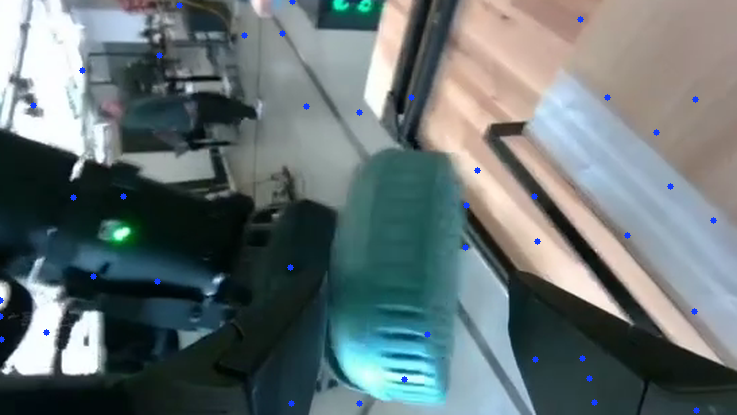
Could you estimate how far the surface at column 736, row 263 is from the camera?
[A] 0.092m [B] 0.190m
[B]
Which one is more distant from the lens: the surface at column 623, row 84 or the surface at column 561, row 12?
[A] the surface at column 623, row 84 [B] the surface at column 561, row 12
[B]
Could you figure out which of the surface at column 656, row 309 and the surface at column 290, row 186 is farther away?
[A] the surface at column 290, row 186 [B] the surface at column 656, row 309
[A]
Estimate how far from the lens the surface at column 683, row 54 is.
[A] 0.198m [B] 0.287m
[A]
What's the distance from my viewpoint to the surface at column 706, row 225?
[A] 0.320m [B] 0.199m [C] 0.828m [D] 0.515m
[B]
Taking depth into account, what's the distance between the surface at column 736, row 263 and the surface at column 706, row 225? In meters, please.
0.020m
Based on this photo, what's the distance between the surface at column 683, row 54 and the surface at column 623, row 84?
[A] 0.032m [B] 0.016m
[A]
